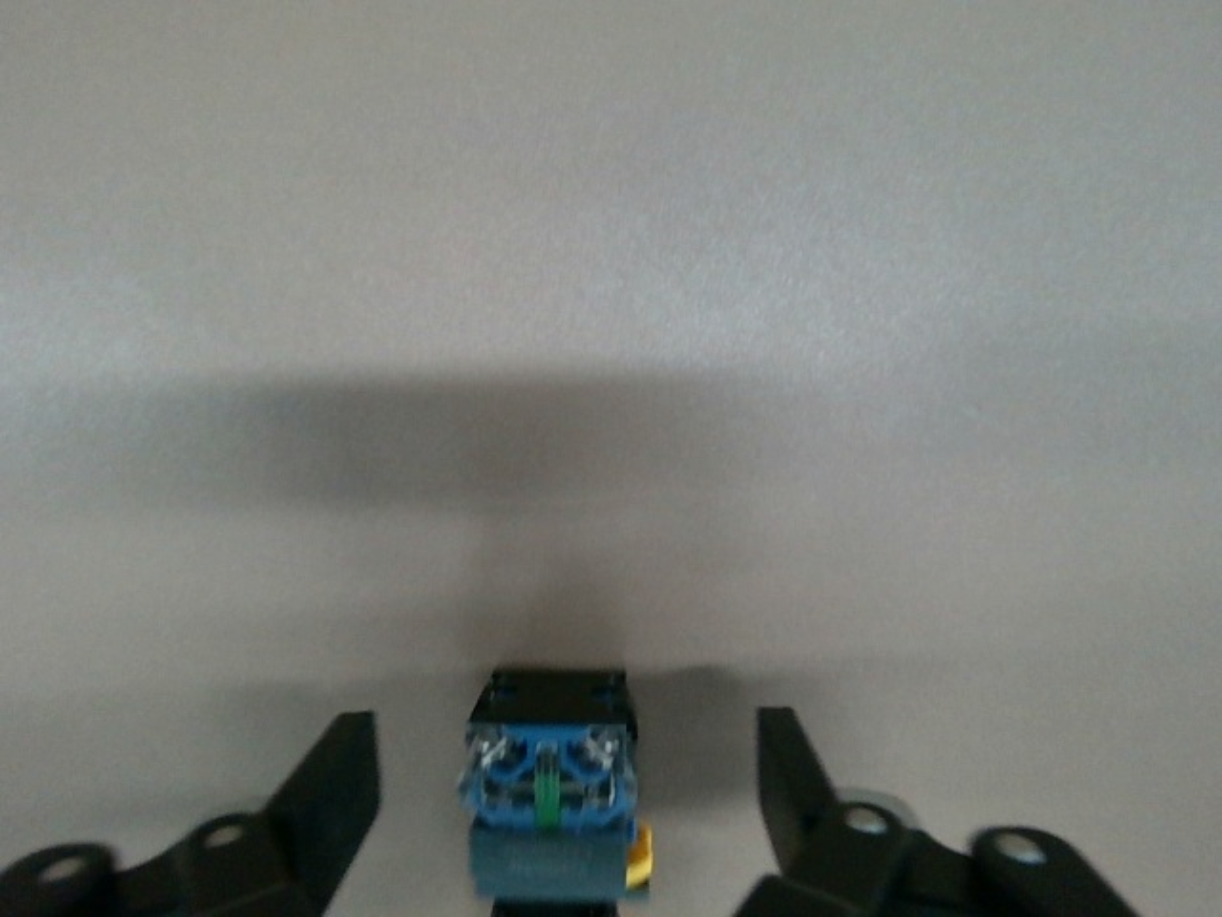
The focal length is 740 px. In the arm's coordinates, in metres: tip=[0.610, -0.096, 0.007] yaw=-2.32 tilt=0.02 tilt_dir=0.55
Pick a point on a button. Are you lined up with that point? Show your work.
Button: at (548, 786)
Spot straight below the gripper: (567, 730)
Offset right in the image ~ -0.001 m
Offset up in the image ~ -0.001 m
Image right, in the arm's axes = (cos(yaw), sin(yaw)) = (cos(-2.32), sin(-2.32)) = (-0.681, -0.732)
Image up, in the arm's axes = (-sin(yaw), cos(yaw)) = (0.732, -0.681)
Move = offset right * image right + offset up * image up = -0.001 * (-0.681, -0.732) + (-0.001) * (0.732, -0.681) = (0.000, 0.001) m
Goal = tip + move = (0.610, -0.096) + (0.000, 0.001) = (0.610, -0.095) m
Length of the move = sqrt(0.000**2 + 0.001**2) = 0.001 m
Lined up (within 0.02 m)? 0.001 < 0.02, so yes
